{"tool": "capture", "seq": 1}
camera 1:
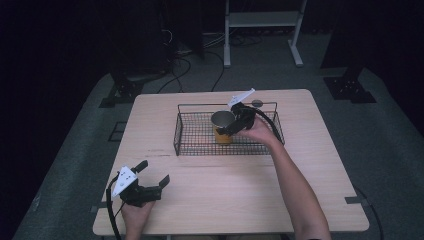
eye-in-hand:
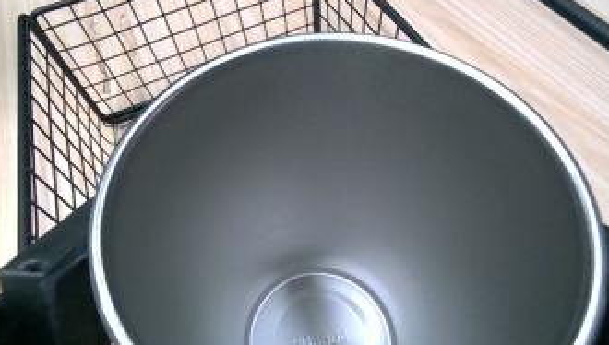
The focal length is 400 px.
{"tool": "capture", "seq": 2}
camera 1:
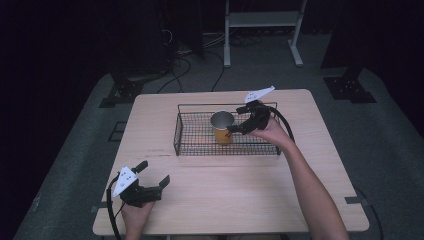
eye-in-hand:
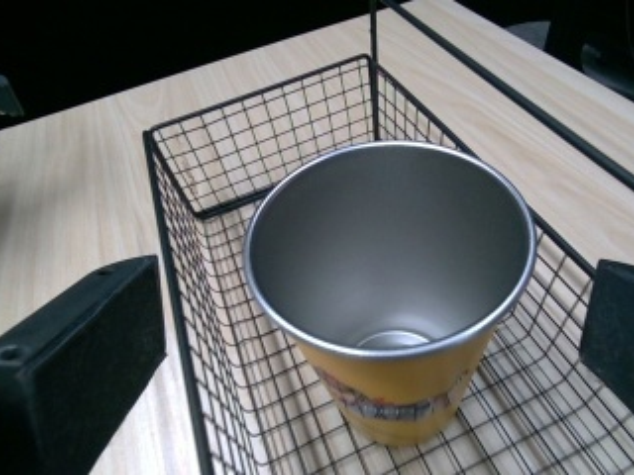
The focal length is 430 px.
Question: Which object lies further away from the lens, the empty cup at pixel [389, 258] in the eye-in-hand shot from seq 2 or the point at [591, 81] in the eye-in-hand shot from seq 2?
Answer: point at [591, 81] in the eye-in-hand shot from seq 2

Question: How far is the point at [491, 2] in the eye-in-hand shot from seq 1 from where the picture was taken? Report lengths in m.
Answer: 0.281

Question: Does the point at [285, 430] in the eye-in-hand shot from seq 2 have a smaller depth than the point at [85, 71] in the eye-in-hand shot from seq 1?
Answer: Yes.

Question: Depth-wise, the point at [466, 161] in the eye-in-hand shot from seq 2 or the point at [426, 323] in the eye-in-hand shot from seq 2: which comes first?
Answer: point at [466, 161] in the eye-in-hand shot from seq 2

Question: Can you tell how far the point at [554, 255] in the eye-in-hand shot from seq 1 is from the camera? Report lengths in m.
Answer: 0.072

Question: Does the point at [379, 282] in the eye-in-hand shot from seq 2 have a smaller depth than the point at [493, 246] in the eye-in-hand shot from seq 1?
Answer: No.

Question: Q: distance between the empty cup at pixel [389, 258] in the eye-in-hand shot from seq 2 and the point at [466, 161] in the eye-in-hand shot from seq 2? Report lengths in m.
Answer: 0.063

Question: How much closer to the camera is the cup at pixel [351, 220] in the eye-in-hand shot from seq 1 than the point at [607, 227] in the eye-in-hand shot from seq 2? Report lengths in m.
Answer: 0.139

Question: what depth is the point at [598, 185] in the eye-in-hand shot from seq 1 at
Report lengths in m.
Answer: 0.199

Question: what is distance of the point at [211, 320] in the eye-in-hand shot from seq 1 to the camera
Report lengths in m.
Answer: 0.098

